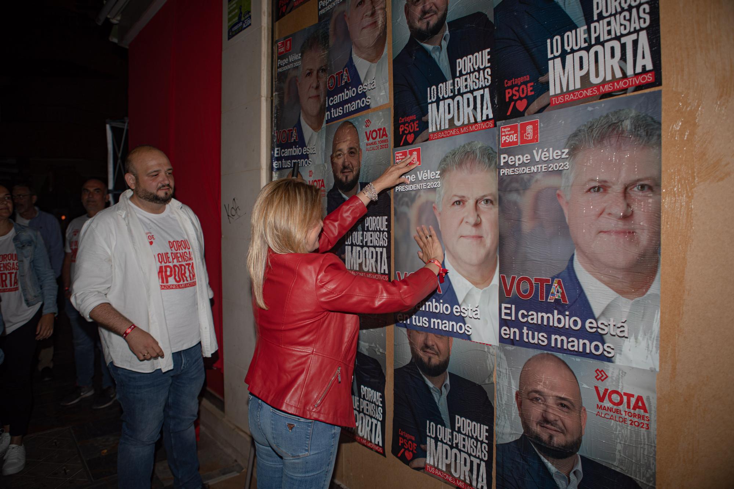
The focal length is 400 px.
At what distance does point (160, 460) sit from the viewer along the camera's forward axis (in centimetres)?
329

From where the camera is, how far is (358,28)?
91.4 inches

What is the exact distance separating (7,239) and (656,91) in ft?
14.0

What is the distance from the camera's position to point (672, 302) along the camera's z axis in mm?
1287

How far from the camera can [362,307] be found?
1528mm

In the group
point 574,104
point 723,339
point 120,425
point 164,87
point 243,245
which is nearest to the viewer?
point 723,339

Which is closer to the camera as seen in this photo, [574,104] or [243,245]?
[574,104]

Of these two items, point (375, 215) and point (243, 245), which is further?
point (243, 245)

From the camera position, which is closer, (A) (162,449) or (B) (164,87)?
(A) (162,449)

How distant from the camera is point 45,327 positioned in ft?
10.8

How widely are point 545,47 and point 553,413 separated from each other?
141 cm

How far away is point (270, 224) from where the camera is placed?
1640 millimetres

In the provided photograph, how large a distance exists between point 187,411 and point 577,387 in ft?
7.48

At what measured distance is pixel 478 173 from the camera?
5.79 ft

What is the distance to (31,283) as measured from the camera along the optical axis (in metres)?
3.26

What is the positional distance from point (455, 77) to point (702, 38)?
89 cm

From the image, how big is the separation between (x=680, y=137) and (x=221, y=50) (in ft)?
11.4

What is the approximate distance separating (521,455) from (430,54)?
6.07 feet

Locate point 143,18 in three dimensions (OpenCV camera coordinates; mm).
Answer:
(-2799, -2829, 5000)

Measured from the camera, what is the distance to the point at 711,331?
4.09 feet

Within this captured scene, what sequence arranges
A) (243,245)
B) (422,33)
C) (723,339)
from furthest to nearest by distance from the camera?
1. (243,245)
2. (422,33)
3. (723,339)

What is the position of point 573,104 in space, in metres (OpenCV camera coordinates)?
(0.75, -0.51, 1.46)

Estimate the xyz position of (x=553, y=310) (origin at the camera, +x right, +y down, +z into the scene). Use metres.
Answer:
(0.72, 0.26, 1.54)
